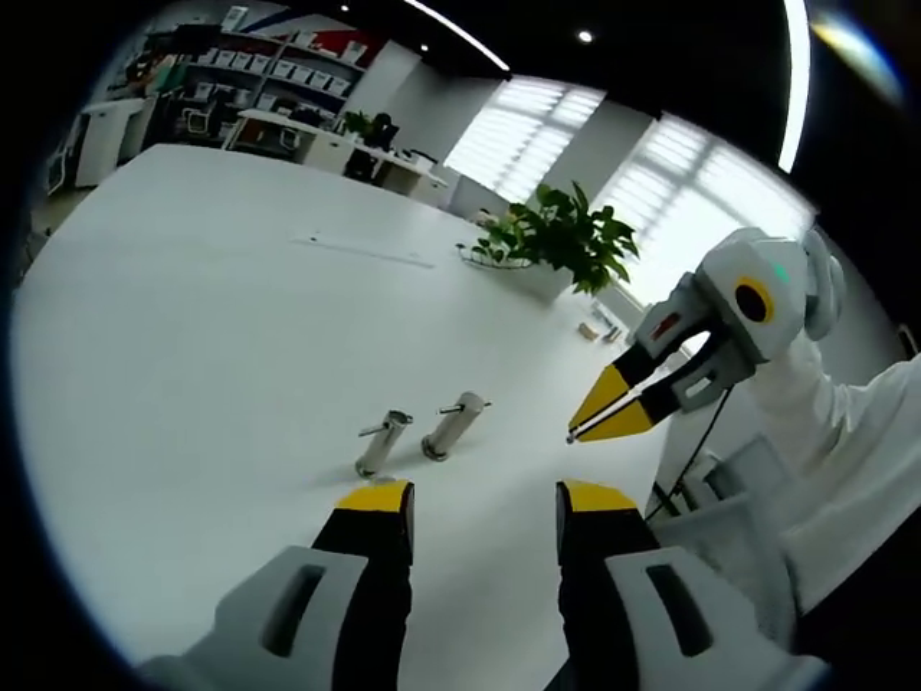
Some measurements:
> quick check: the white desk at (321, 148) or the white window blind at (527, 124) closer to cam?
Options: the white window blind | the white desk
the white desk
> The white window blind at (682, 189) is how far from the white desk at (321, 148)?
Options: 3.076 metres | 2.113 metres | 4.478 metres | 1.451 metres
3.076 metres
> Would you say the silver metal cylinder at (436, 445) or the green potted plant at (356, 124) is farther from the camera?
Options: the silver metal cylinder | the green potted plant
the green potted plant
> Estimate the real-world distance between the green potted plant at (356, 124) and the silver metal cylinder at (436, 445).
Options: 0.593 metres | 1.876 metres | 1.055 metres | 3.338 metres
3.338 metres
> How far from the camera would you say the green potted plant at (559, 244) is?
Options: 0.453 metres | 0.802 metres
0.802 metres
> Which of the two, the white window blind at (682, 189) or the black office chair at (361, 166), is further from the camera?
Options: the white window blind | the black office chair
the black office chair
